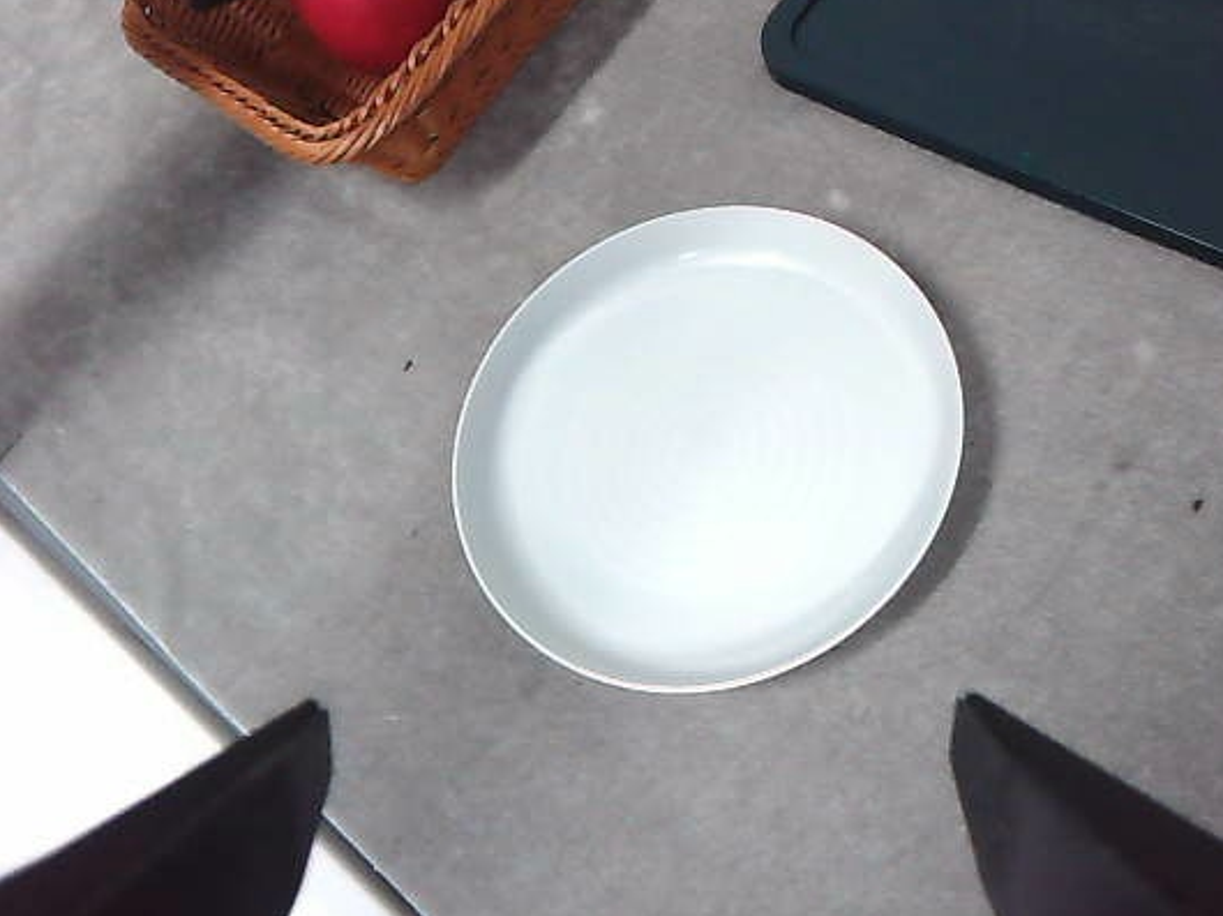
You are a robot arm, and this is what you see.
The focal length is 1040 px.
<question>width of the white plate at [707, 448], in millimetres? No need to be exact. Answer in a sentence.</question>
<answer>The white plate at [707, 448] is approximately 185 mm in width.</answer>
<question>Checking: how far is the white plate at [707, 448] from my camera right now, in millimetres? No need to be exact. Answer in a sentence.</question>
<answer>The range from the camera to the white plate at [707, 448] is 380 mm.</answer>
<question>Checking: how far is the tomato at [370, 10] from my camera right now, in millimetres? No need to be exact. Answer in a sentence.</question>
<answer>The estimated depth of the tomato at [370, 10] from the camera is 450 mm.</answer>
